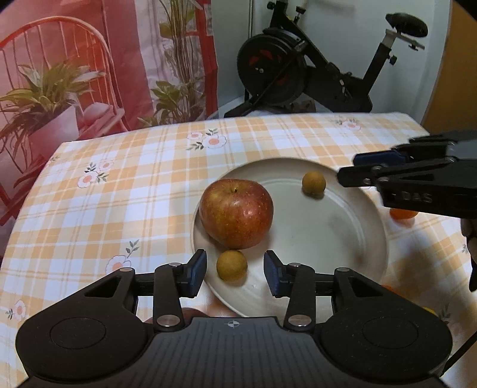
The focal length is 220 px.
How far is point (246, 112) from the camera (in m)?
1.36
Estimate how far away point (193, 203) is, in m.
0.26
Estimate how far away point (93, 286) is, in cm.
7.4
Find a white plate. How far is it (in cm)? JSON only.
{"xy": [338, 229], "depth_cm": 22.1}
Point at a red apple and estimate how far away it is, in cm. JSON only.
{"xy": [235, 209], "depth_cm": 17.5}
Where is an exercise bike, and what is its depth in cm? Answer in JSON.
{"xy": [275, 74], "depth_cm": 112.0}
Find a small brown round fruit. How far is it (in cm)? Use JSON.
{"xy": [231, 266], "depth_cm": 17.7}
